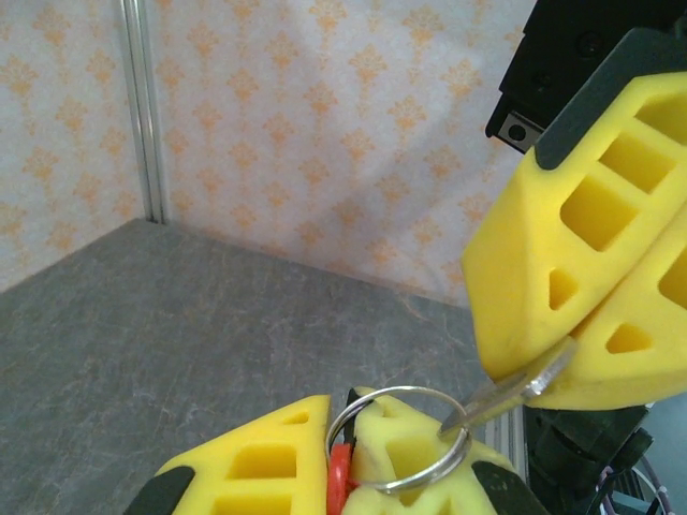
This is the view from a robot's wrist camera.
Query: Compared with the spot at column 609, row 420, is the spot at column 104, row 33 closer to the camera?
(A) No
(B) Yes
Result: A
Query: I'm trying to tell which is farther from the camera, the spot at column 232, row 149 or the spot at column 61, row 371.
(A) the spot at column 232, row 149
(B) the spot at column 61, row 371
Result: A
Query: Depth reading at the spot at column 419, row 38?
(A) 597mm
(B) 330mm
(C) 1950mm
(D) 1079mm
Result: A
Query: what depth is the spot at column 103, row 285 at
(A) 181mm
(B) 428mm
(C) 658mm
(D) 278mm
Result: C
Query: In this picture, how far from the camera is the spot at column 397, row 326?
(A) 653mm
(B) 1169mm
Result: A
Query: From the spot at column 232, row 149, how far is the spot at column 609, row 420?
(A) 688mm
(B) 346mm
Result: A
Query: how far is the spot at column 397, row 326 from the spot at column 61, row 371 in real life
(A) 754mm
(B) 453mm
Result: B
